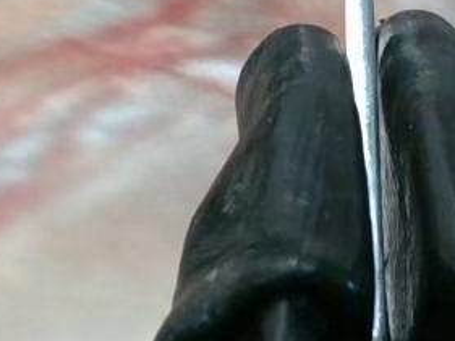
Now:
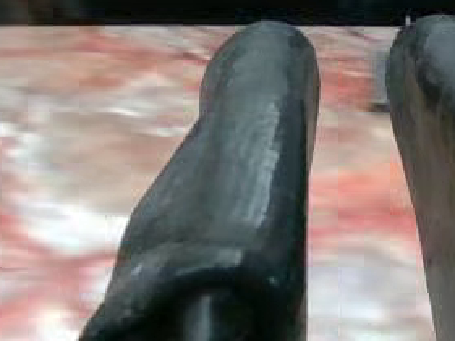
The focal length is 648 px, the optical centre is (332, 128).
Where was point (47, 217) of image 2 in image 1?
out of view
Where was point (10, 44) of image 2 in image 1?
out of view
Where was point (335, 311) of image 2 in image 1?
out of view
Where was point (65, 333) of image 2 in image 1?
out of view
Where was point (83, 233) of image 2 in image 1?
out of view
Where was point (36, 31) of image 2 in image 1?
out of view
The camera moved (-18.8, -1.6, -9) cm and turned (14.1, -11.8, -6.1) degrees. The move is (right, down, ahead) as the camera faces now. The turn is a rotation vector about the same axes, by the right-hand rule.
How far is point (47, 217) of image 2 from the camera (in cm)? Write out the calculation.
In image 1: out of view, so can't triangulate
Estimated depth ≈ 43.0 cm
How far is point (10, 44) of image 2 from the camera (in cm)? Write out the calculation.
In image 1: out of view, so can't triangulate
Estimated depth ≈ 84.3 cm
